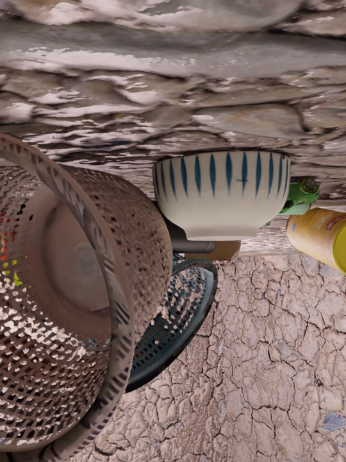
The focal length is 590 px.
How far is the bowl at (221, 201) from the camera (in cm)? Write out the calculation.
Edge pixels: (154, 194), (288, 194)
Actual span across the view ≈ 11.4 cm
Span in pixels = 288 - 154 = 134 px
Distance = focal length · actual span / span in pixels = 590 · 11.4 / 134 = 50.2 cm
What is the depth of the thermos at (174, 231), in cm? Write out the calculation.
Edge pixels: (70, 214), (210, 253)
Actual span across the view ≈ 17.8 cm
Span in pixels = √((210 - 70)² + (253 - 214)²) = 145 px
Distance = focal length · actual span / span in pixels = 590 · 17.8 / 145 = 72.4 cm
